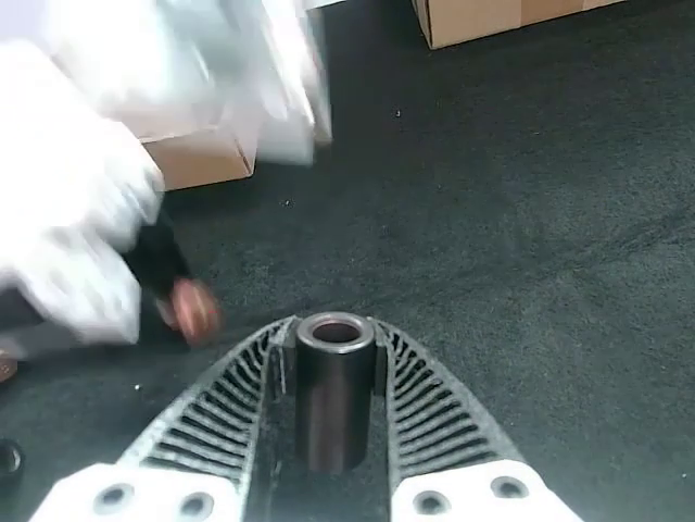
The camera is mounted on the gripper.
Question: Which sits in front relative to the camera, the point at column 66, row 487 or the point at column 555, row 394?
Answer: The point at column 66, row 487

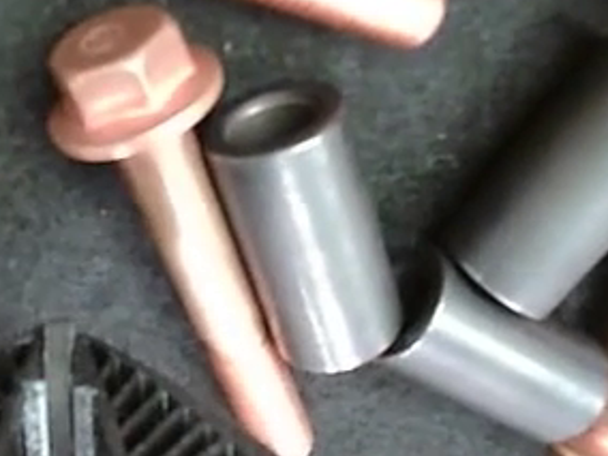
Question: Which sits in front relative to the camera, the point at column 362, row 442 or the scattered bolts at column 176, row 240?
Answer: The scattered bolts at column 176, row 240

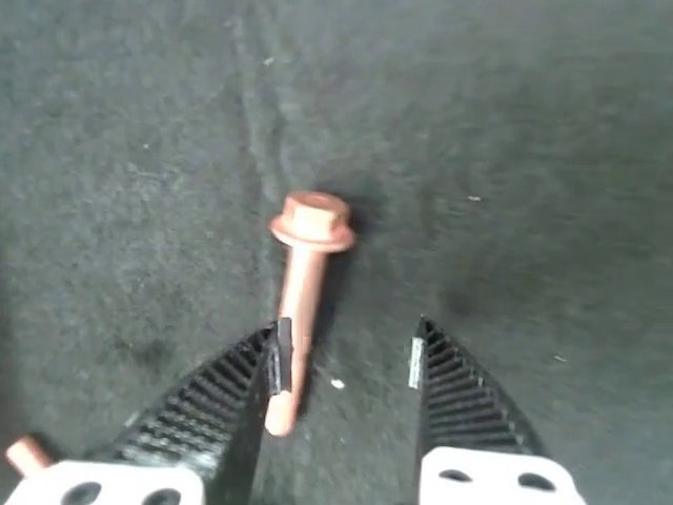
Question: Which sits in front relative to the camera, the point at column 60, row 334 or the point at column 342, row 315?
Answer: The point at column 342, row 315

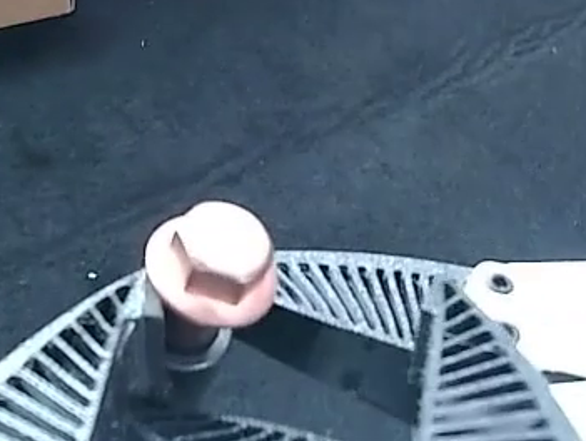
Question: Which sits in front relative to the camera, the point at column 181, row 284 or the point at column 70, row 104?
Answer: The point at column 181, row 284

